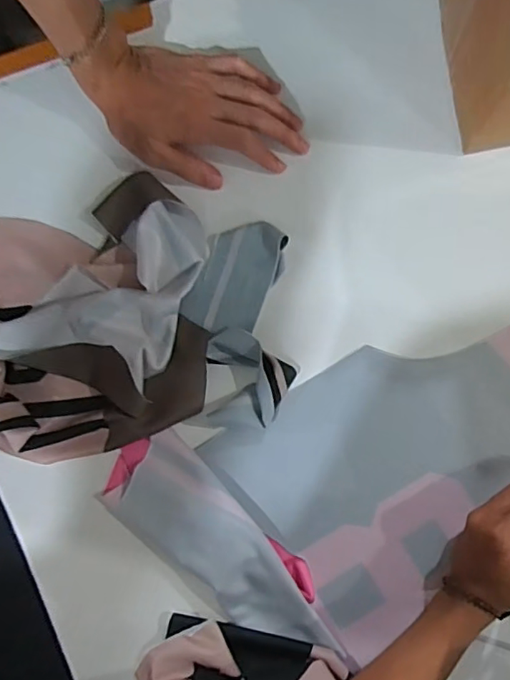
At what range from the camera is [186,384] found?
0.525m

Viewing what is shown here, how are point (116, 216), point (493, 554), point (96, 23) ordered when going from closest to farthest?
point (493, 554) → point (96, 23) → point (116, 216)

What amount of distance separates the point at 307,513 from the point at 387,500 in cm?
7.8

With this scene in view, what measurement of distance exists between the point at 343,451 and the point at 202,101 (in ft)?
1.109

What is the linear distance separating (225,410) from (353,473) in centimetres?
13.7

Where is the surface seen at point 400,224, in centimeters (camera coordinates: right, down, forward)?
(14.0, -10.6, 51.7)

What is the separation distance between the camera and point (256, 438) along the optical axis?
1.683 ft

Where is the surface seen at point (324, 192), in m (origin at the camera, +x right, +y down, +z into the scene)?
(0.070, -0.135, 0.532)

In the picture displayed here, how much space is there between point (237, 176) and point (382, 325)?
0.633ft

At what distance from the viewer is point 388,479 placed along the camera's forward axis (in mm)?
499

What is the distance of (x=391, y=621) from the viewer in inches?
19.06

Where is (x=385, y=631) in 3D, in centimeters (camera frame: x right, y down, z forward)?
(12.8, 28.6, 48.3)

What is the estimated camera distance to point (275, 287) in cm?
52.7

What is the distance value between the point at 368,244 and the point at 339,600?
13.57 inches

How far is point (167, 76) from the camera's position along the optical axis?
1.695ft

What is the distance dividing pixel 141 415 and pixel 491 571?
34.2cm

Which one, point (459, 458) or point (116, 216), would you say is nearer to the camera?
point (459, 458)

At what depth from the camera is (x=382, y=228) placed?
519mm

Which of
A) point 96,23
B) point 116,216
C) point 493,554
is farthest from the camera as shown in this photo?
point 116,216

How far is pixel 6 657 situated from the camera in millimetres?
631

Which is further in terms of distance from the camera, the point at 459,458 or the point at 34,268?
the point at 34,268

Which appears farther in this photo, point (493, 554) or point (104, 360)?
point (104, 360)

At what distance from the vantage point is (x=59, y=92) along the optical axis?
1.833 ft
